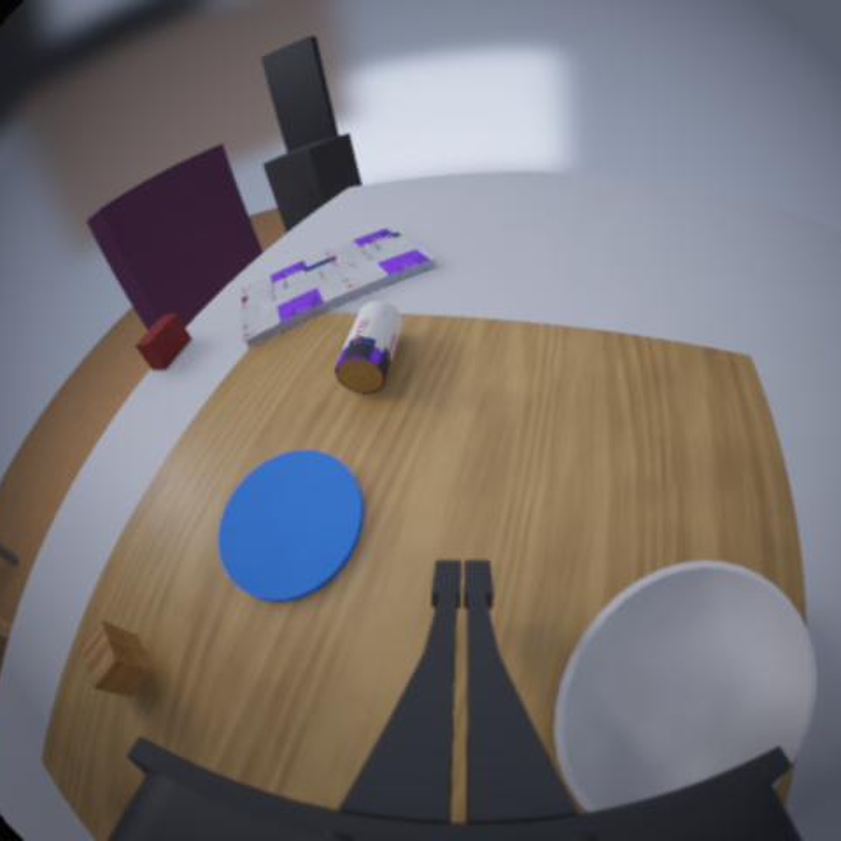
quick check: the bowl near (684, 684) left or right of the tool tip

For the bowl near (684, 684), it's right.

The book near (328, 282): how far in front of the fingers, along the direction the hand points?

249 millimeters.

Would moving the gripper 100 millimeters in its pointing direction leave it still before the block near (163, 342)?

yes

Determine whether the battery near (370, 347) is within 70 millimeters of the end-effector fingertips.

no

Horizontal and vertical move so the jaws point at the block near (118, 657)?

Shift 175 millimeters to the left and 66 millimeters down.

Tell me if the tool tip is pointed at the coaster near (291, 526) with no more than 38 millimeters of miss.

no

